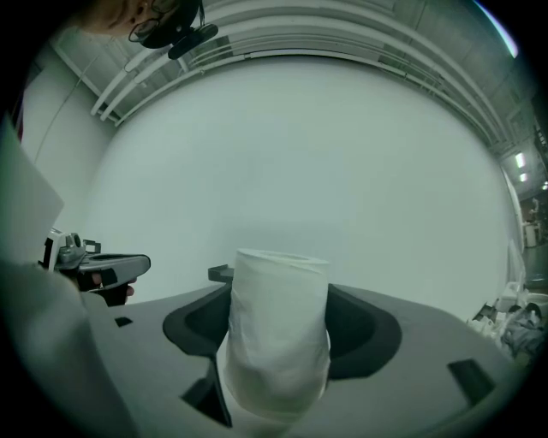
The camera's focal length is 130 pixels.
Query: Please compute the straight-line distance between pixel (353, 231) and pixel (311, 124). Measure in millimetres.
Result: around 402 millimetres
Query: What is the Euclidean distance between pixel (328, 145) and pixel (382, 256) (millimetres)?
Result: around 384 millimetres
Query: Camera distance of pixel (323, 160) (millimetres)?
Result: around 373 millimetres
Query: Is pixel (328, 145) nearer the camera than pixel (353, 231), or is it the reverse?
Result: pixel (353, 231)
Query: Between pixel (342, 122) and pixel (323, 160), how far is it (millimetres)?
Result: around 221 millimetres
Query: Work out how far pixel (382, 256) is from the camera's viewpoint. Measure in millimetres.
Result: around 296 millimetres
